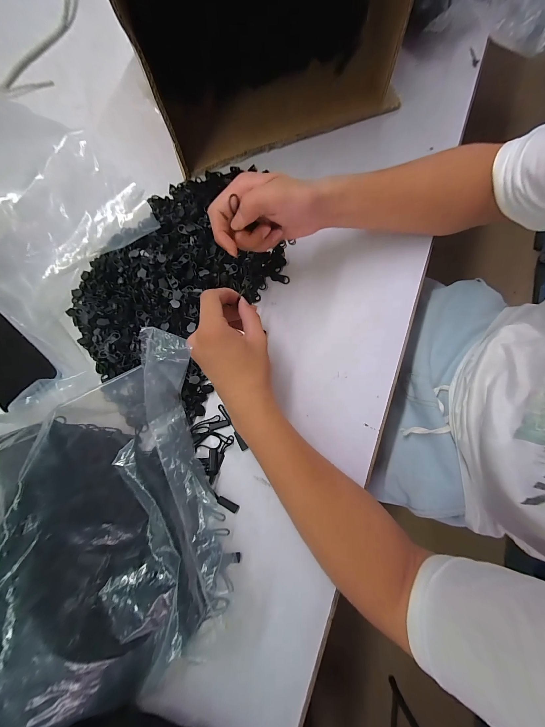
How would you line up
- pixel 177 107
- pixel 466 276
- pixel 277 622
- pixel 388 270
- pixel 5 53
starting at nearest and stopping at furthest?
pixel 277 622
pixel 388 270
pixel 177 107
pixel 5 53
pixel 466 276

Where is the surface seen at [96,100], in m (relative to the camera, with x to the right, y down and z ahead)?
(-0.284, -0.428, 0.438)

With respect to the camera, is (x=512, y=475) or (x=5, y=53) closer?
(x=512, y=475)

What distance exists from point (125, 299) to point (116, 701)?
15.84 inches

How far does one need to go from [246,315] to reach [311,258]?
0.147m

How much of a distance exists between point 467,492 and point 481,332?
226mm

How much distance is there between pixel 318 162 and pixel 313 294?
1.003ft

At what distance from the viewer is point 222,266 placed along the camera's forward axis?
334 mm

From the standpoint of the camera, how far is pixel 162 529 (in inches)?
9.29

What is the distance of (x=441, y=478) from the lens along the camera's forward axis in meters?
0.342

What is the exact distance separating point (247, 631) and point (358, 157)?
707 mm

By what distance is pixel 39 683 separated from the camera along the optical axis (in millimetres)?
197

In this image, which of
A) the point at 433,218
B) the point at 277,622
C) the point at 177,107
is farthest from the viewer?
the point at 177,107

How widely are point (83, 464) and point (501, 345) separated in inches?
19.18

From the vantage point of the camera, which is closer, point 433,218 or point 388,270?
point 433,218

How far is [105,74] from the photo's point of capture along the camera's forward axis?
46.6 centimetres

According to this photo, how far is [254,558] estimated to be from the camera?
0.903 feet

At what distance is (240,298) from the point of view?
274mm

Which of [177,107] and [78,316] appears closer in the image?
[78,316]

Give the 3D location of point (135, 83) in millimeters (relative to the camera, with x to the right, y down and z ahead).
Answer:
(-224, -463, 443)

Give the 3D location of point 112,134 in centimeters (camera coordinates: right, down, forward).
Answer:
(-25.2, -36.5, 42.7)

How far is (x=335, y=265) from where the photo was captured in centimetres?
34.6

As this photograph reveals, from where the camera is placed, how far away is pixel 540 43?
0.362m
